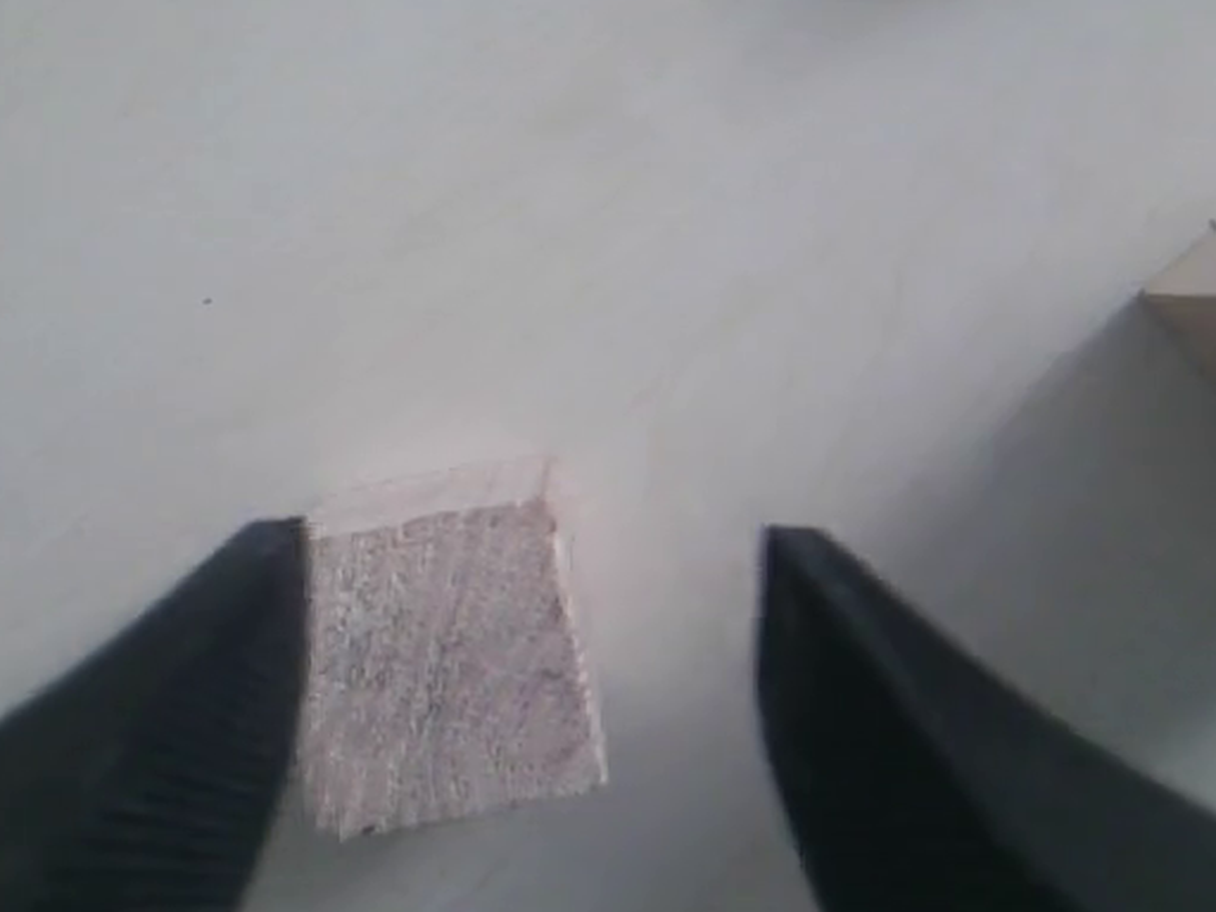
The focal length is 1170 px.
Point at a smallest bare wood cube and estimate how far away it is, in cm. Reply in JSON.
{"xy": [450, 706], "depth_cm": 19.5}
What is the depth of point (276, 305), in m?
0.241
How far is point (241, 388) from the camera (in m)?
0.242
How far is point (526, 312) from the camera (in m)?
0.240
